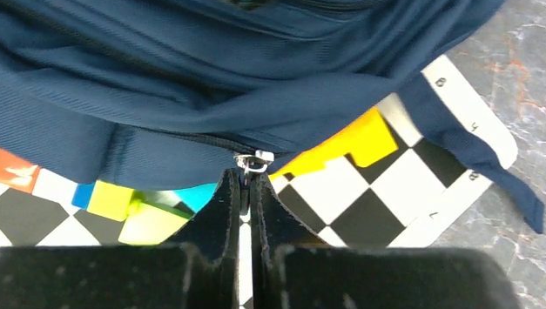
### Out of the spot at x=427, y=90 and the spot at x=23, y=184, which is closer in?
Between the spot at x=427, y=90 and the spot at x=23, y=184, the one more in the foreground is the spot at x=23, y=184.

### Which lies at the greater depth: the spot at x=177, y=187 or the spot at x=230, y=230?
Seen from the camera, of the spot at x=177, y=187 and the spot at x=230, y=230 the further one is the spot at x=177, y=187.

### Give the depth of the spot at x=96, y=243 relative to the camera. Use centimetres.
In this image, the depth of the spot at x=96, y=243 is roughly 22.4 cm.

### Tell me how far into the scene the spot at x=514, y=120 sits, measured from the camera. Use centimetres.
Looking through the camera, the spot at x=514, y=120 is about 26.2 cm away.

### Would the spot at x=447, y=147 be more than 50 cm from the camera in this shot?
No.

